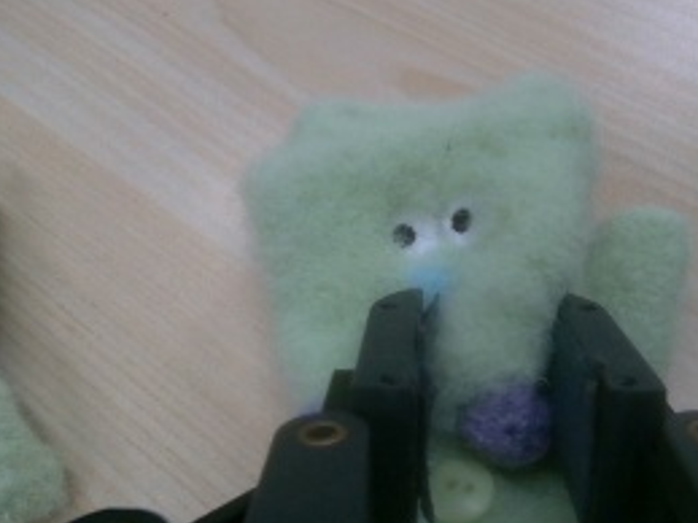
which direction does the purple pompom have to move sideways to be centered in the pic?
=> left
With the gripper camera view in mind, would the purple pompom be narrower than 2.6 cm?
=> yes
